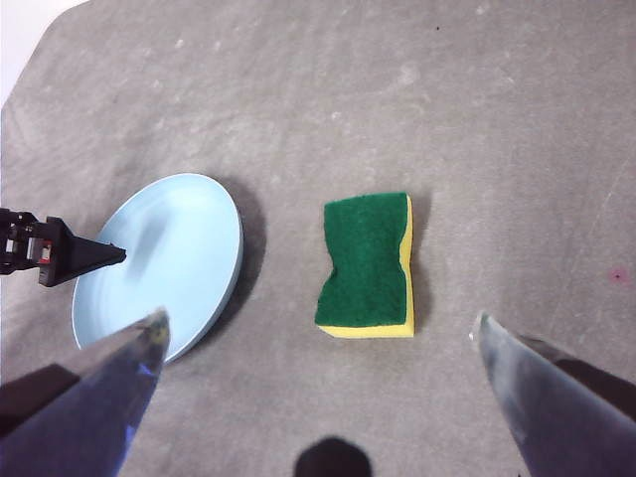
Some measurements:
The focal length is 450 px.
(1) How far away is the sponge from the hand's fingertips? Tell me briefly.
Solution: approx 178 millimetres
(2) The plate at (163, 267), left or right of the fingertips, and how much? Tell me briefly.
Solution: Around 158 millimetres to the left.
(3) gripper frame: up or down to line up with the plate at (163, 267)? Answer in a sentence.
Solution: Shift down.
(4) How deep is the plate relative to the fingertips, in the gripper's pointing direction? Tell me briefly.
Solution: 282 millimetres or so.
